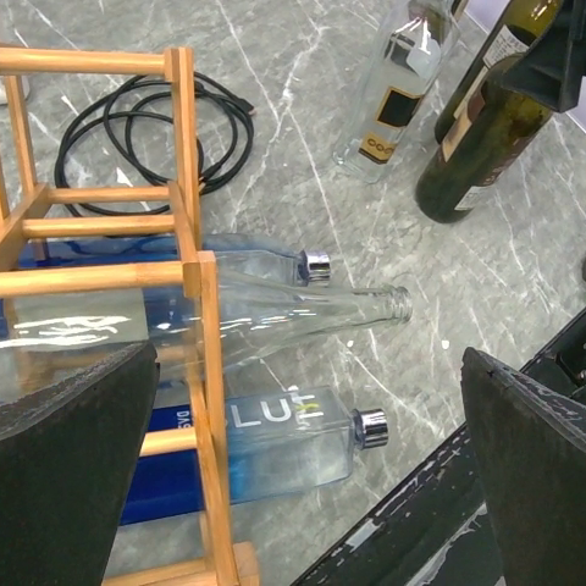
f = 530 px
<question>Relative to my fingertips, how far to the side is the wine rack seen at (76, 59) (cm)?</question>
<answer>left: 15.0cm</answer>
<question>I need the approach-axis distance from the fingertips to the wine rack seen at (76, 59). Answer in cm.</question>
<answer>22.9cm</answer>
